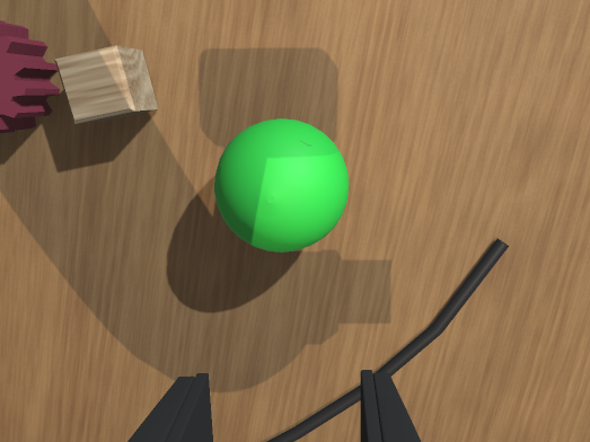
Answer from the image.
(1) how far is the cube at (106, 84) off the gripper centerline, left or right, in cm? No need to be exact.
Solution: 6 cm to the left
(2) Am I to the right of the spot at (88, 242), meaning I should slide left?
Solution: yes
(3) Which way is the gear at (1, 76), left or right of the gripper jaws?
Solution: left
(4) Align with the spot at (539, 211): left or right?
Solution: right
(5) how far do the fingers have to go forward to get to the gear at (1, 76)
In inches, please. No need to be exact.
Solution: 3 in
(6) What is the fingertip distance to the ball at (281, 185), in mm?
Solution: 60 mm
